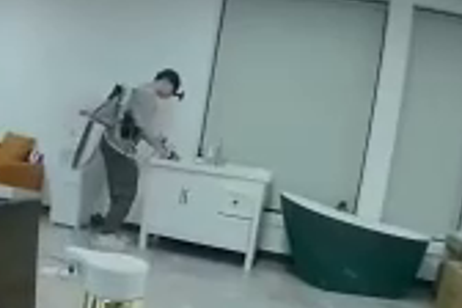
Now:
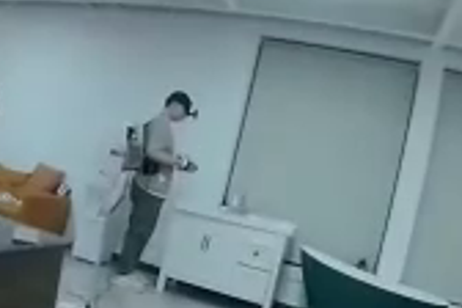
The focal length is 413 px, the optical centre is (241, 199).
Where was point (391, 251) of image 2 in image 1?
[370, 191]
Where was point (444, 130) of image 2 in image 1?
[415, 68]
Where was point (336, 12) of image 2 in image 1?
out of view
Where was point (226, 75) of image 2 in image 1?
[192, 25]
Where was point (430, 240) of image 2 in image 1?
[407, 177]
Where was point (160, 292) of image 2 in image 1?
[143, 250]
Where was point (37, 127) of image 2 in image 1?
[0, 95]
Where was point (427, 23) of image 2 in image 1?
out of view
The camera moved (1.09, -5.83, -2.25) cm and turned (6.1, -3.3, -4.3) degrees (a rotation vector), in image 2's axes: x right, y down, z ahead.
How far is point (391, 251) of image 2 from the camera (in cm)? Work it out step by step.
In image 1: (370, 191)
Lens distortion: too large to triangulate
Depth by eye ≈ 355.1 cm
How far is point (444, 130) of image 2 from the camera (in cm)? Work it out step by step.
In image 1: (415, 68)
Lens distortion: too large to triangulate
Depth by eye ≈ 353.5 cm
